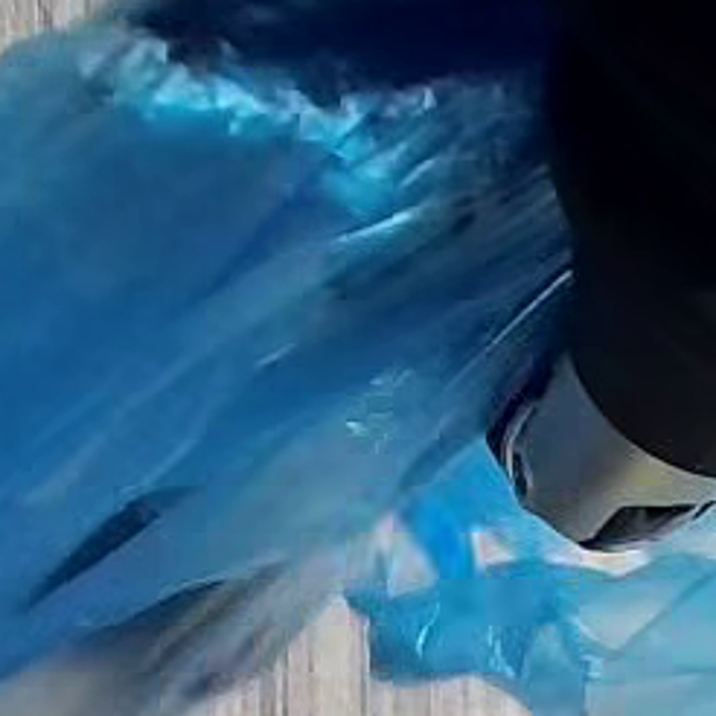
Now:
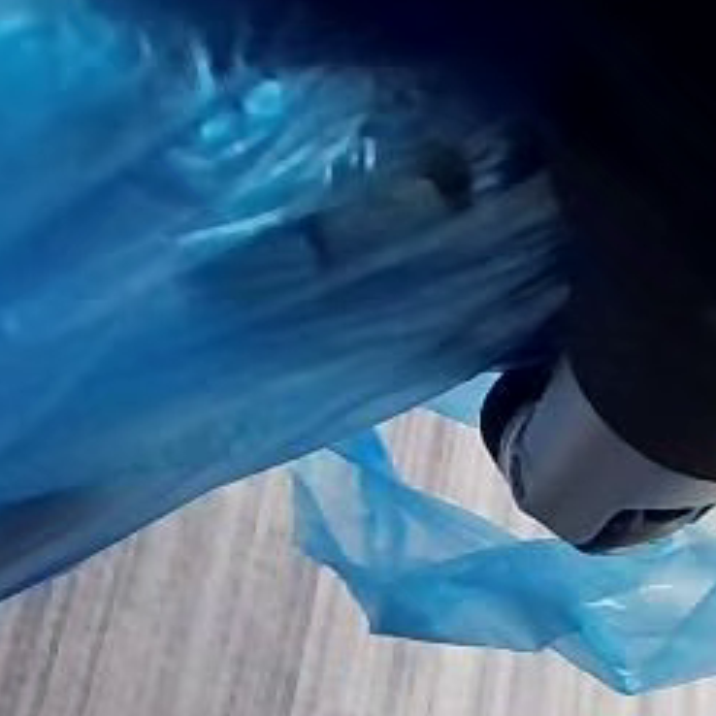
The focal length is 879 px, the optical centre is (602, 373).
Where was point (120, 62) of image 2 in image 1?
moved
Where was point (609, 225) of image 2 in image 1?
on the gripper
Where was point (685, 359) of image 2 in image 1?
on the gripper
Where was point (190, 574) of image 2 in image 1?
hidden
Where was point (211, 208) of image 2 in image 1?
moved
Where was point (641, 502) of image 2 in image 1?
on the gripper
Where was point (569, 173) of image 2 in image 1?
on the gripper
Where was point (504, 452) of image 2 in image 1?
on the gripper
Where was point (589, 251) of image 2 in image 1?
on the gripper
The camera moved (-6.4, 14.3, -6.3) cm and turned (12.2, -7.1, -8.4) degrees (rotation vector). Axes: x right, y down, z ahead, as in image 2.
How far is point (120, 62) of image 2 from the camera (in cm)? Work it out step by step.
In image 1: it moved, so can't triangulate
Estimated depth ~ 6.4 cm
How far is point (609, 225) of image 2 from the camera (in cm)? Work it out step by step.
In image 1: it moves with the camera, so can't triangulate
Estimated depth ~ 7.3 cm
